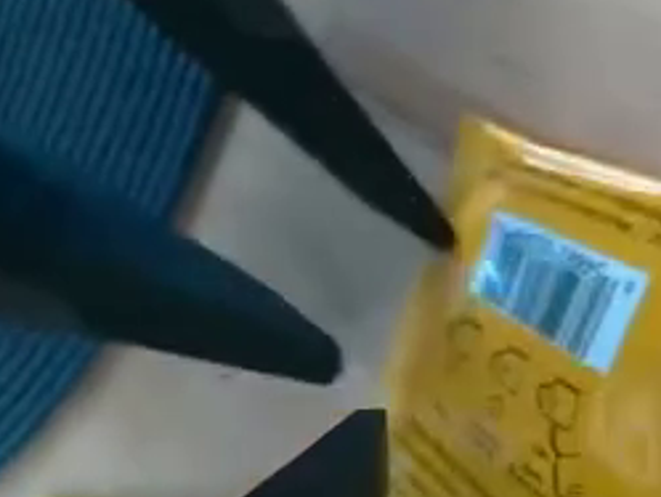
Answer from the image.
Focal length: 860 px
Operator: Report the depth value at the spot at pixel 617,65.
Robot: Approximately 11.7 cm.
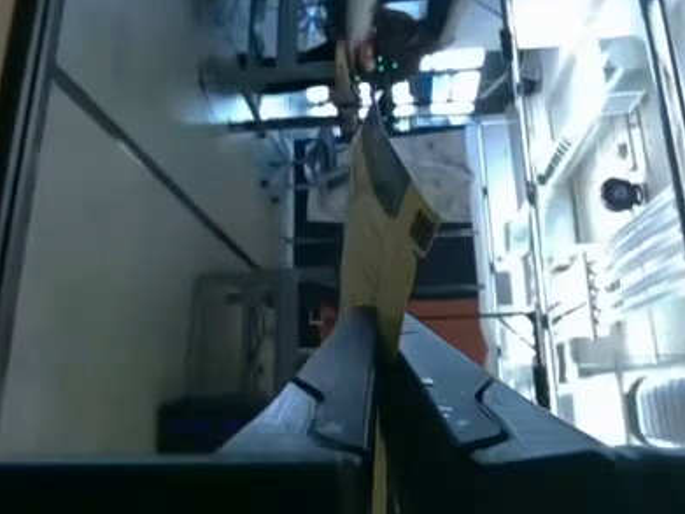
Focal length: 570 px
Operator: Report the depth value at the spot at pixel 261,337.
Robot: Approximately 333.0 cm.
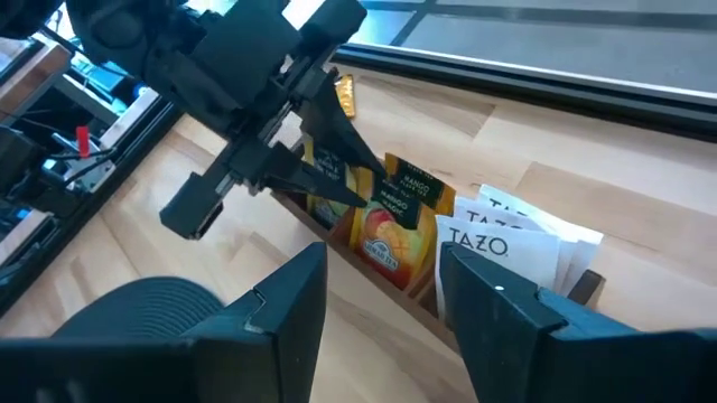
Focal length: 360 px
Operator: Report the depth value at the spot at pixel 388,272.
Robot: Approximately 26.0 cm.
